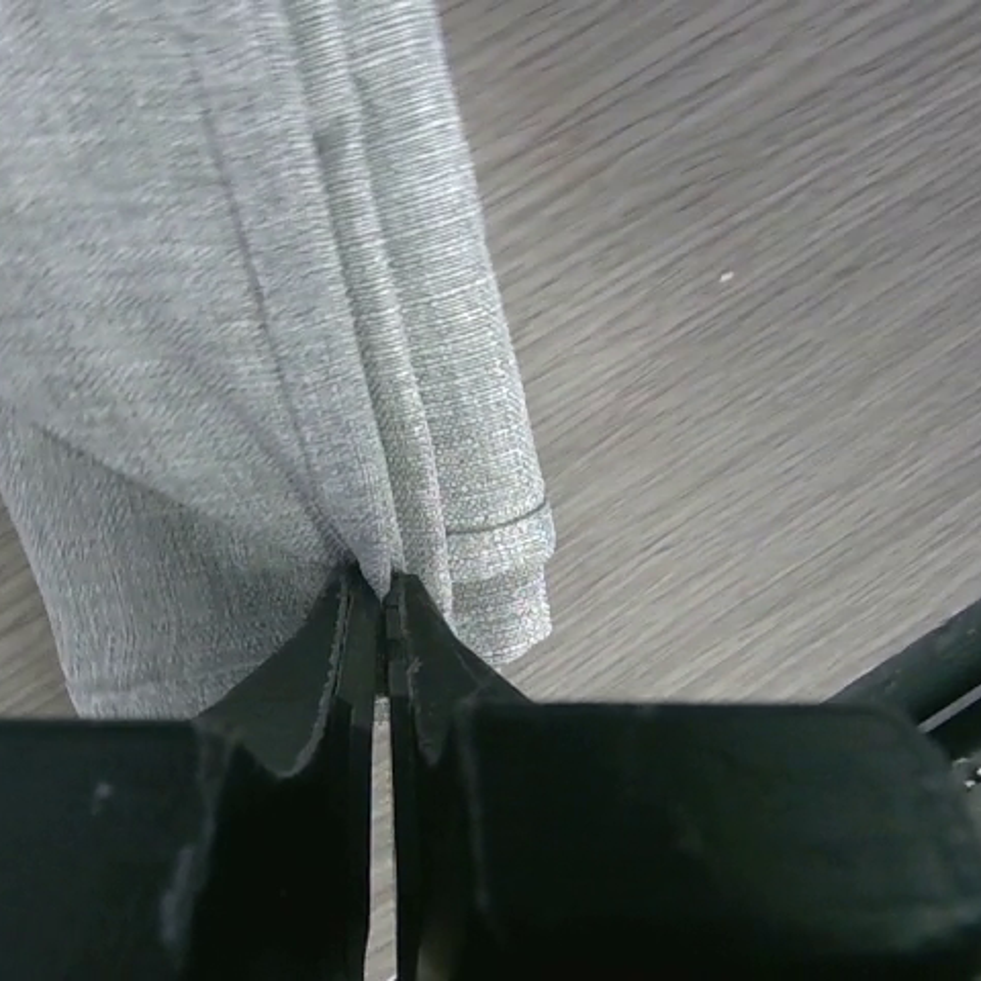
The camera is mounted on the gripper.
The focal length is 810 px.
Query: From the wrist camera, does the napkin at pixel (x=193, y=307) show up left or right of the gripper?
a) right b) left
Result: b
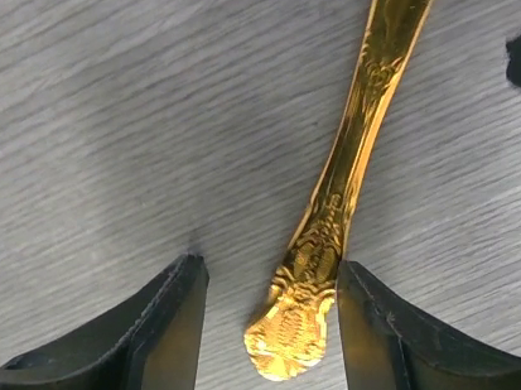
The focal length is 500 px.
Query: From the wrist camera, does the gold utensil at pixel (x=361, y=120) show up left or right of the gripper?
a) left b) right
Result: b
